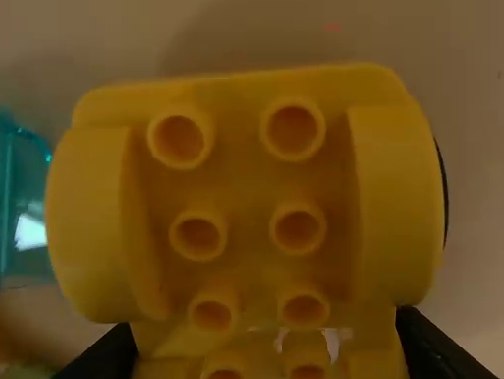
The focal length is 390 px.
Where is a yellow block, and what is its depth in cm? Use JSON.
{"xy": [248, 174], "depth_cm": 5.8}
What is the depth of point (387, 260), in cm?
5.4
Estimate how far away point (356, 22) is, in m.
0.070
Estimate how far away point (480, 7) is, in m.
0.068
